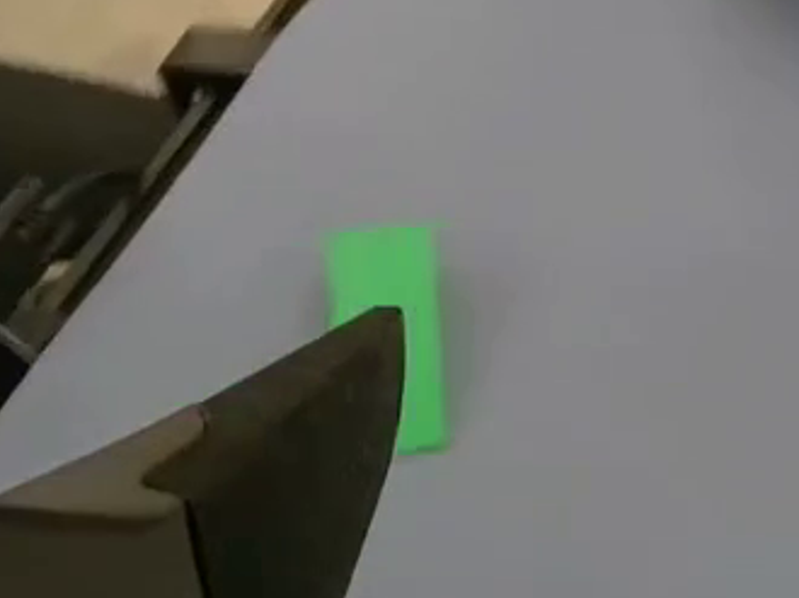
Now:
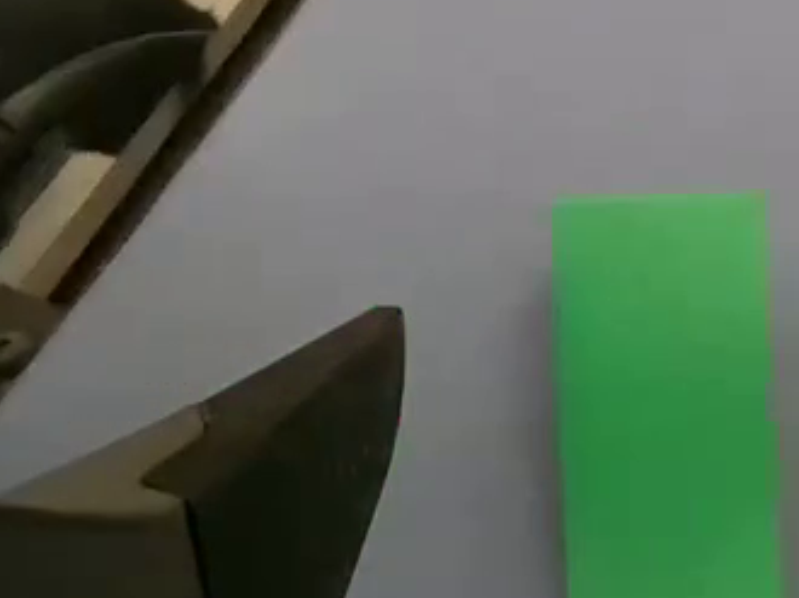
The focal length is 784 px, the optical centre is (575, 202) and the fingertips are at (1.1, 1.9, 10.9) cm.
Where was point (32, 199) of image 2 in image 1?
[52, 258]
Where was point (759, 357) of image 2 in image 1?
[425, 302]
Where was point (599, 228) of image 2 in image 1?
[347, 247]
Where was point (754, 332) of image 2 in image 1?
[423, 291]
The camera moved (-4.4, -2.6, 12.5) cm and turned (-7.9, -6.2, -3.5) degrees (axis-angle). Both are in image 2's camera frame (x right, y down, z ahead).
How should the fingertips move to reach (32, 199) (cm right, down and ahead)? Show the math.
In image 1: (52, 258)
Lens distortion: small
Corrected for the turn = (52, 258) rotated by (7.9, 6.2, 3.5) degrees = (167, 122)
Disparity in x = 167 - 32 = 135 px
Pixels from centre = 167 - 575 = -408 px
Depth = (focal length * move right - pixels from centre * move ahead) / disparity = (784 * (-4.4) - (-408) * 12.5) / 135 = (-3449.6 - (-5100)) / 135 = 1650.4 / 135 = 12.2 cm
Right of the camera ≈ -8.6 cm
Down from the camera ≈ 0.0 cm
Offset = (right, down, depth) - fingertips = (-8.6, 0.0, 12.2) - (1.1, 1.9, 10.9) = (-9.7, -1.9, 1.3) cm
Between the fingers? no
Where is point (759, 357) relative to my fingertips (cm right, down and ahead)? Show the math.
In image 1: (425, 302)
Lens distortion: small
Corrected for the turn = (425, 302) rotated by (7.9, 6.2, 3.5) degrees = (510, 186)
Disparity in x = 510 - 759 = -249 px
Pixels from centre = 510 - 575 = -65 px
Depth = (focal length * move right - pixels from centre * move ahead) / disparity = (784 * (-4.4) - (-65) * 12.5) / (-249) = (-3449.6 - (-812.5)) / (-249) = -2637.1 / (-249) = 10.6 cm
Right of the camera = (x - centre x) * depth / focal length = (759 - 575) * 10.6 / 784 = 2.5 cm
Down from the camera = (y - centre y) * depth / focal length = (357 - 202) * 10.6 / 784 = 2.1 cm
Offset = (right, down, depth) - fingertips = (2.5, 2.1, 10.6) - (1.1, 1.9, 10.9) = (1.4, 0.2, -0.3) cm
Between the fingers? yes
